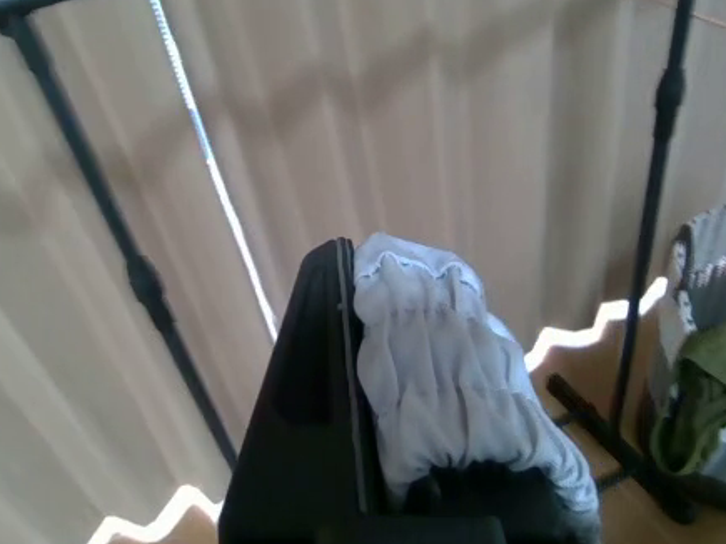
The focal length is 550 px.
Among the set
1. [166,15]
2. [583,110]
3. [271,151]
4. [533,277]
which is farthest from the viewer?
[533,277]

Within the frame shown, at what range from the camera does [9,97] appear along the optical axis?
25.23 inches

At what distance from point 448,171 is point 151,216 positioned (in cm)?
52.6

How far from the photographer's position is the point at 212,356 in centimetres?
106.2

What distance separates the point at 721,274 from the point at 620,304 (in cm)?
32.1

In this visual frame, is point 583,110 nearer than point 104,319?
No

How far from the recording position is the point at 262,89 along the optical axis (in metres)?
0.811

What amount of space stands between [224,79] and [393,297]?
0.750 m

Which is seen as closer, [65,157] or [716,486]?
[65,157]

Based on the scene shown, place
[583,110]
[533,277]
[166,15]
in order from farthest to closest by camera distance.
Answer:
[533,277] → [583,110] → [166,15]

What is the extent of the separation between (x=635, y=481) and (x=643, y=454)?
59 millimetres

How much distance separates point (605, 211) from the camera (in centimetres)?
124.7

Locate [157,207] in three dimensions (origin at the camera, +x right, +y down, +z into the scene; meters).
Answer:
(-0.333, -0.104, 0.856)

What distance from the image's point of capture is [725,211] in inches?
42.60

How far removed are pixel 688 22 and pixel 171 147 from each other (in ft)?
2.257

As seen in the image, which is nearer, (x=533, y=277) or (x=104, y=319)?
(x=104, y=319)

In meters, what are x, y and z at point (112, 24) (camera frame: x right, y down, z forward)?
(-0.321, -0.318, 0.673)

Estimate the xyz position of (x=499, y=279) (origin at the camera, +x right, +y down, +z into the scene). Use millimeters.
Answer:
(296, 16, 1230)

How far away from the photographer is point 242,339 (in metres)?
1.032

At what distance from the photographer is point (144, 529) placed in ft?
4.005

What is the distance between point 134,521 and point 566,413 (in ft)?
3.380

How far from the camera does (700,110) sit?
1203 millimetres

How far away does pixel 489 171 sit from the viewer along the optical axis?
41.76 inches
